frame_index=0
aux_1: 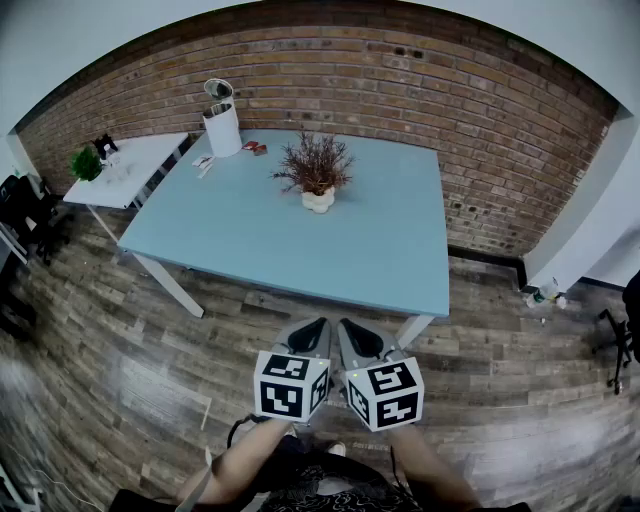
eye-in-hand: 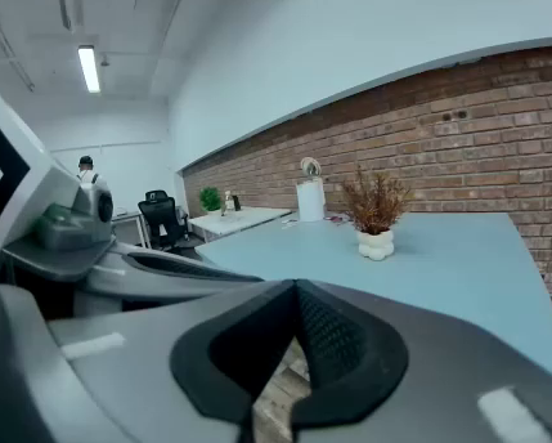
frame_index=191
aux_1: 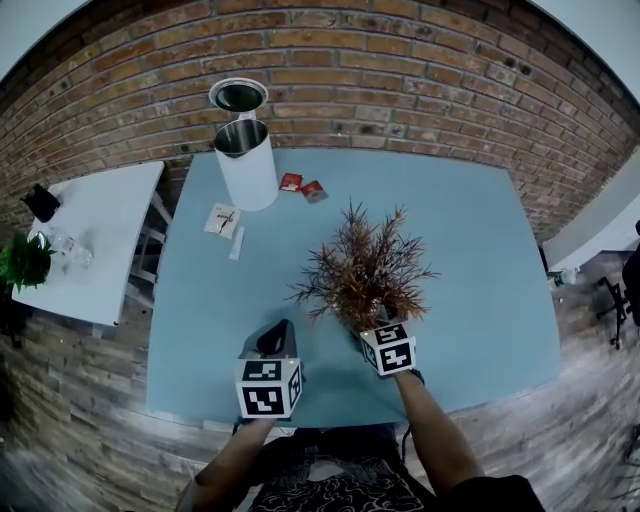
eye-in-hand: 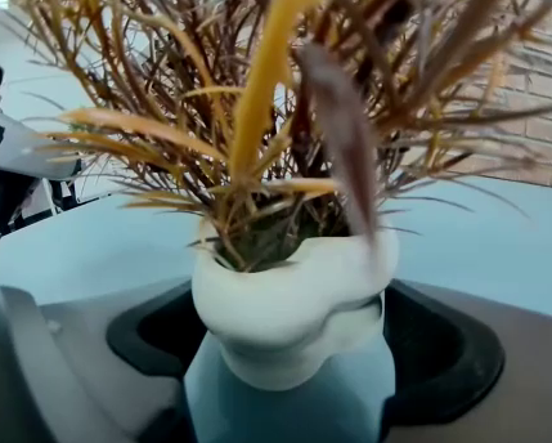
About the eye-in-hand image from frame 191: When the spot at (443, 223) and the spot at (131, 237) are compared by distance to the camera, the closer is the spot at (443, 223).
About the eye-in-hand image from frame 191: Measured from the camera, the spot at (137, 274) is 18 cm away.
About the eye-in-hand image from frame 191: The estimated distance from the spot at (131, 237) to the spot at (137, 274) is 9 cm.
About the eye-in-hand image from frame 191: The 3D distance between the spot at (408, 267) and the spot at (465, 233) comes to 11 cm.
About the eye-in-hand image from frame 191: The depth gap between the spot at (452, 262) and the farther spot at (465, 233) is 3 cm.
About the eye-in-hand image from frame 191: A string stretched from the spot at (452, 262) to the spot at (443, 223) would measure 8 cm.
